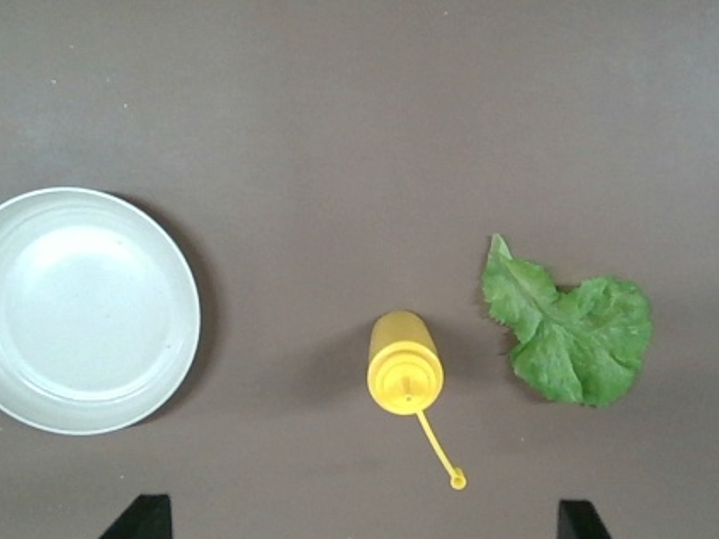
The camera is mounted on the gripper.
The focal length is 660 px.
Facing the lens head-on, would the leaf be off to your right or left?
left

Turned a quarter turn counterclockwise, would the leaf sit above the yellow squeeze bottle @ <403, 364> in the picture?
yes

